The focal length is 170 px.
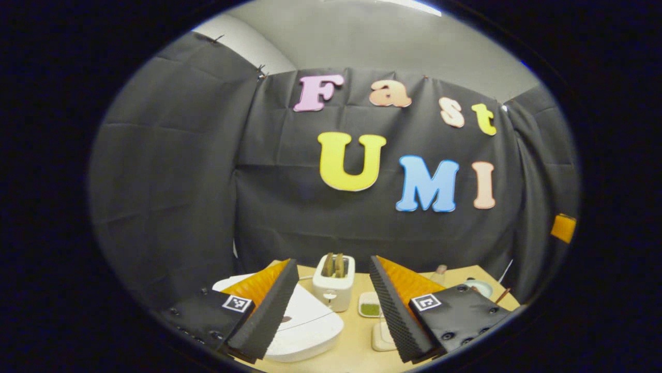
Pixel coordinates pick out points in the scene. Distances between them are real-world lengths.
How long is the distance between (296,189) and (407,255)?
741 mm

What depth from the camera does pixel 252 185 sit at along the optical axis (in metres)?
0.89

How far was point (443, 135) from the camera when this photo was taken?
738 millimetres

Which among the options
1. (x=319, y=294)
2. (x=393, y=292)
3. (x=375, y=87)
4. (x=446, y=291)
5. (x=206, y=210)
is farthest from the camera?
(x=375, y=87)

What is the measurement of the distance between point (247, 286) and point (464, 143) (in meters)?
1.13

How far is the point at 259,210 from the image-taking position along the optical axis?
88.3 centimetres

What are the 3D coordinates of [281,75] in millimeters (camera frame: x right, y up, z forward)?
(-363, 936, 892)

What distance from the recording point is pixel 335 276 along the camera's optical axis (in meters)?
0.50

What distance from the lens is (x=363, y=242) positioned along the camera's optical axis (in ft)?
2.69

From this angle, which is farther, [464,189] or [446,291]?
[464,189]

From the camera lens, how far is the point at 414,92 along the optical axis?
0.76 m

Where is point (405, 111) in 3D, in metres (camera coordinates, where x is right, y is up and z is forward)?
(0.421, 0.499, 0.779)

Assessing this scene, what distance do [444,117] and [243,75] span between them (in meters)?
1.37

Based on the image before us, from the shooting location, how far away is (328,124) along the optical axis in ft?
2.79

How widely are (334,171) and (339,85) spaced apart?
624 millimetres

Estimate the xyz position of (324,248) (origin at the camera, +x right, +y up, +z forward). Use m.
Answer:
(-0.040, -0.370, 0.848)

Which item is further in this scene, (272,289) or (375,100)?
(375,100)

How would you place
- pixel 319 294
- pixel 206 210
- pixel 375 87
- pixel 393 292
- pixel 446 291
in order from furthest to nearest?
pixel 375 87 > pixel 206 210 > pixel 319 294 > pixel 393 292 > pixel 446 291

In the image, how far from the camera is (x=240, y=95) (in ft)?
2.65

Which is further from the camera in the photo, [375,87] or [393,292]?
[375,87]

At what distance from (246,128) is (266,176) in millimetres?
416

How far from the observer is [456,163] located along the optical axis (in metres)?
0.72

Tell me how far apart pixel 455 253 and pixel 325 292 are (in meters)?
0.81
